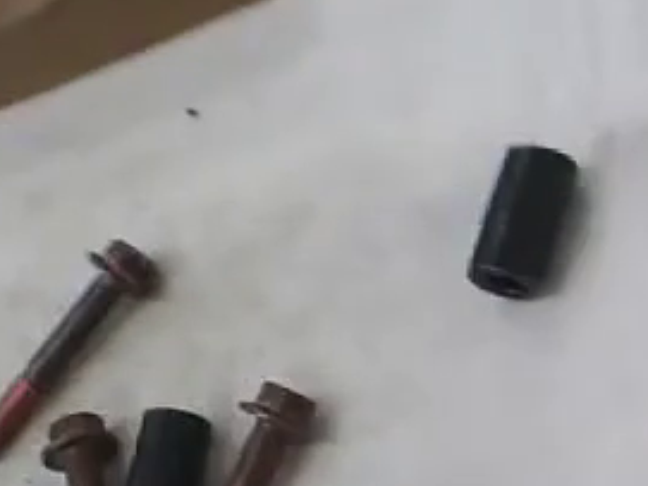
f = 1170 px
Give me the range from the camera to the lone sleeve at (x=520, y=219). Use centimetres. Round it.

27

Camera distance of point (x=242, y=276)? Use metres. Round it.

0.32

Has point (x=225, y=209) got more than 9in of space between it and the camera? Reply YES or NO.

YES

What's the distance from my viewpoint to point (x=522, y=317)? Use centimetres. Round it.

27

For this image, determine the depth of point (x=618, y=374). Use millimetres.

257

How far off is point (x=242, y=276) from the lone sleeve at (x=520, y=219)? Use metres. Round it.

0.08

